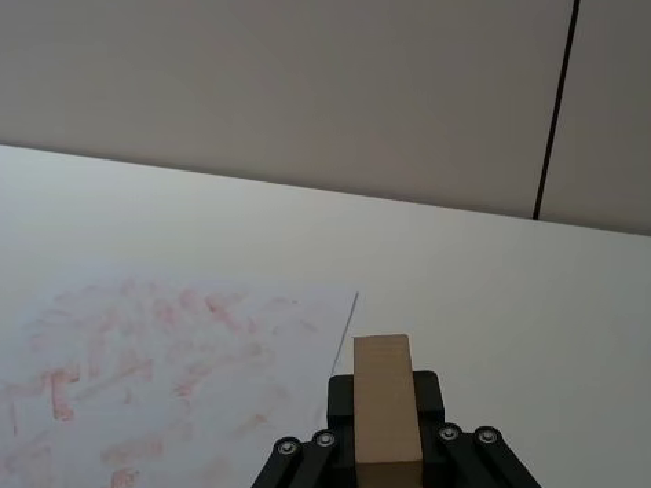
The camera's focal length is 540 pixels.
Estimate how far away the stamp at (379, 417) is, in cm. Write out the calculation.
True size ~ 1.8 cm
Endpoints: (354, 419), (419, 416)
Size in the image = sqrt((419 - 354)**2 + (419 - 416)**2) = 65 px
Depth = focal length * true size / size in the image = 540 * 1.8 / 65 = 15.0 cm
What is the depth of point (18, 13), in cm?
50.3
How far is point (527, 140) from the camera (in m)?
0.447
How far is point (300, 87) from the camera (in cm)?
47.3
